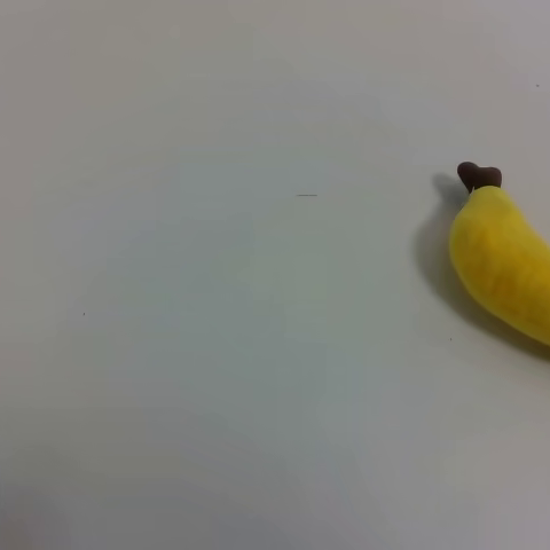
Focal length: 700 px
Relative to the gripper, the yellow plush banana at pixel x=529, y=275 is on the right.
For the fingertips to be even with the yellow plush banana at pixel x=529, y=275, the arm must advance 24.4 centimeters.
